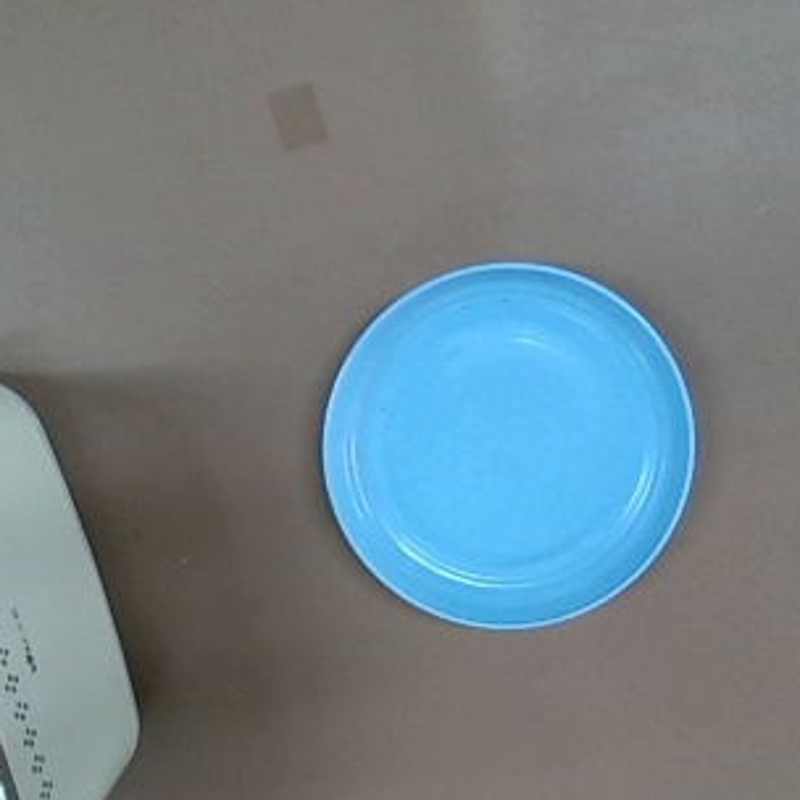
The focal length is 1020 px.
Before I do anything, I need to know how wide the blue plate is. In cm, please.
~20.0 cm
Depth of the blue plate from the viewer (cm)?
~55.7 cm
